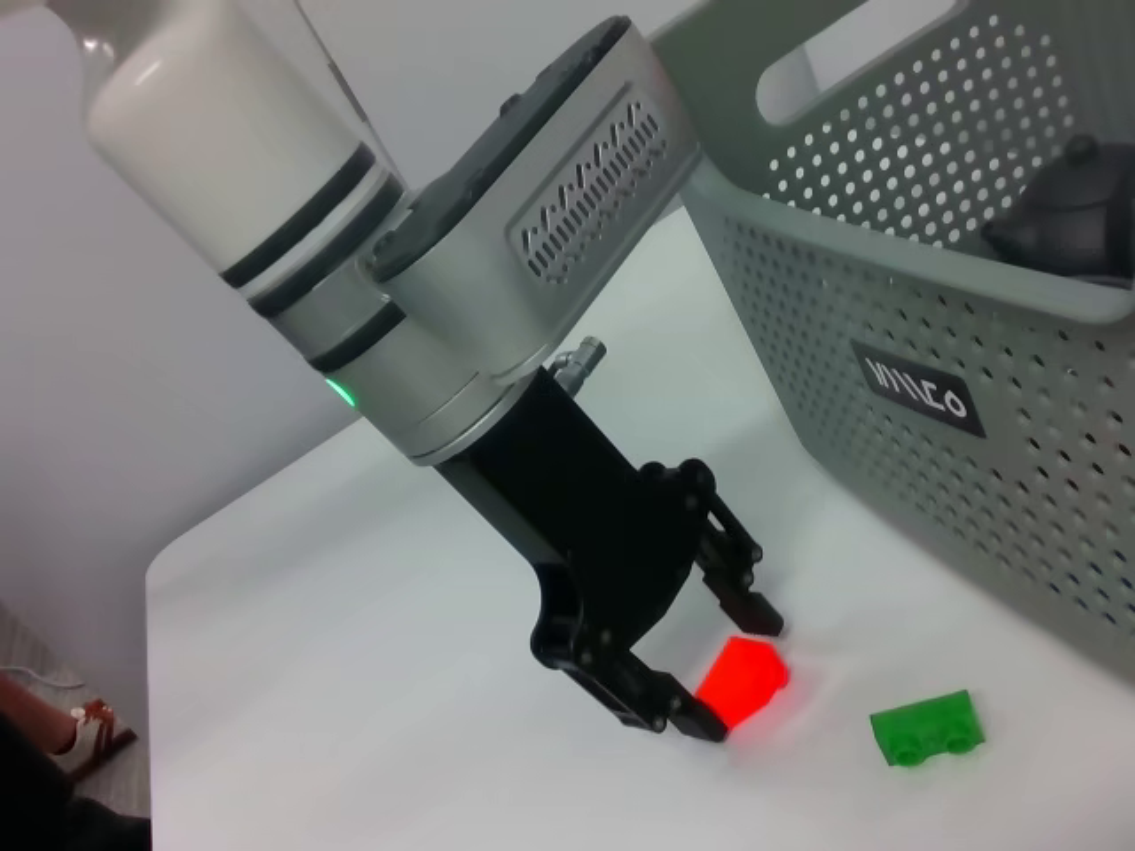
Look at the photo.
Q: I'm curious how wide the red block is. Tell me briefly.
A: About 3.3 centimeters.
